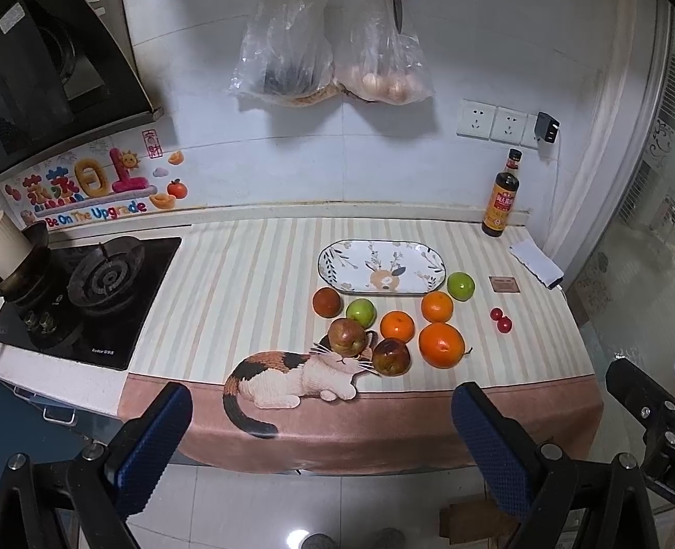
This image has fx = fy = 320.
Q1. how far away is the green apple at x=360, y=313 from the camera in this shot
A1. Around 55.4cm.

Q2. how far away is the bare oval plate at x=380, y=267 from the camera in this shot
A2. Around 67.8cm.

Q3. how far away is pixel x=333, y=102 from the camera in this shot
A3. Around 59.4cm.

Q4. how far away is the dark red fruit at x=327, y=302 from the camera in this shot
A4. Around 57.7cm.

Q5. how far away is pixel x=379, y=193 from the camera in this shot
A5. Around 77.1cm.

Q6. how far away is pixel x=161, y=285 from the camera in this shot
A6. Around 64.9cm.

